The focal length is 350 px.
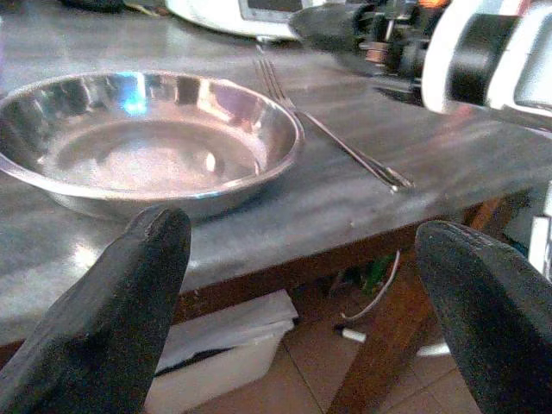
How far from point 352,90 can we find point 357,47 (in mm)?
150

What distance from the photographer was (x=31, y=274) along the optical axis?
0.143m

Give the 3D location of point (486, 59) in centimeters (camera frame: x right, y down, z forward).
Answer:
(9.7, -6.9, 16.2)

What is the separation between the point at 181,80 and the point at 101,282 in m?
0.209

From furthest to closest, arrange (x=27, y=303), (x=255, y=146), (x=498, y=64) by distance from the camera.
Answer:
(x=255, y=146) → (x=498, y=64) → (x=27, y=303)

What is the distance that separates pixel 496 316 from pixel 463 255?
0.052 feet

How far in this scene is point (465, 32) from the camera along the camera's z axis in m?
0.168

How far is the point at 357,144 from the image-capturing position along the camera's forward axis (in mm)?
266

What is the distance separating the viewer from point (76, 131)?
0.689 feet

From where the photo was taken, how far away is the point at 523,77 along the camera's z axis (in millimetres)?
156

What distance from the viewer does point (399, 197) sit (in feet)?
0.724

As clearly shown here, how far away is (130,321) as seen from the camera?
2.53 inches

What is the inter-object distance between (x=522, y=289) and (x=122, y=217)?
153 mm

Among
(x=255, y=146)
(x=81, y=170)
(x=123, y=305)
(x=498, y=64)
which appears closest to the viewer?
(x=123, y=305)

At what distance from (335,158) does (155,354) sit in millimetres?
193

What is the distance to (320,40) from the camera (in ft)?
0.823

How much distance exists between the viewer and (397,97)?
0.710 feet

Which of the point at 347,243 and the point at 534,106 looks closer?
the point at 534,106

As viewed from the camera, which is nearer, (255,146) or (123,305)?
(123,305)

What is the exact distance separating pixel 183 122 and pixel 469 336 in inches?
8.52

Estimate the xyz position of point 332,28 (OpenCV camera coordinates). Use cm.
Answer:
(3.6, -12.0, 23.4)

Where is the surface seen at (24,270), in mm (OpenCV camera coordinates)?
(-106, 26, 144)
